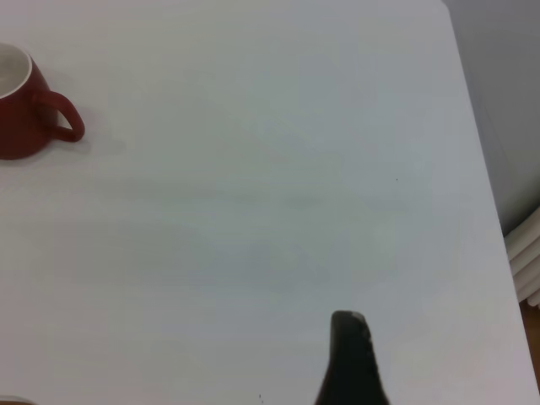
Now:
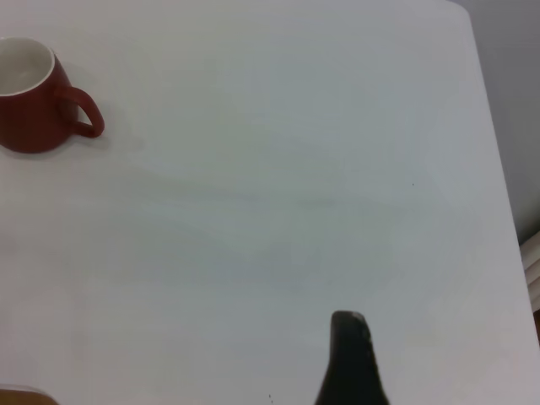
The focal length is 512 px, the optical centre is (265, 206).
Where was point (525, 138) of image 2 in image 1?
[507, 130]
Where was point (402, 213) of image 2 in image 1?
[387, 209]
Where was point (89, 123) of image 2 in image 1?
[69, 127]
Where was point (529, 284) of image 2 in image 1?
[515, 275]
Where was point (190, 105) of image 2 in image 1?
[172, 107]
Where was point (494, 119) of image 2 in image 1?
[477, 112]
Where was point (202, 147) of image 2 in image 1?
[186, 148]
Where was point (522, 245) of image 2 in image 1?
[507, 235]
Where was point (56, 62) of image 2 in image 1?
[34, 66]
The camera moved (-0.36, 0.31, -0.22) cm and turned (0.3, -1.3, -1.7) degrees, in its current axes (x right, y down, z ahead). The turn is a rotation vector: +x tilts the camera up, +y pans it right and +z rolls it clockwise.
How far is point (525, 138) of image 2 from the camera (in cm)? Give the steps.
Match in image 1: (507, 130)
Lens distortion: small
Corrected for the turn = (507, 130) rotated by (-0.3, 1.3, 1.7) degrees = (523, 139)
Disparity in x = 523 - 525 = -2 px, too small to triangulate
Depth by eye ≈ 91.1 cm
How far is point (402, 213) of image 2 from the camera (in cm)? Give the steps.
Match in image 1: (387, 209)
Lens distortion: small
Corrected for the turn = (387, 209) rotated by (-0.3, 1.3, 1.7) degrees = (399, 216)
Disparity in x = 399 - 402 = -3 px, too small to triangulate
Depth by eye ≈ 54.8 cm
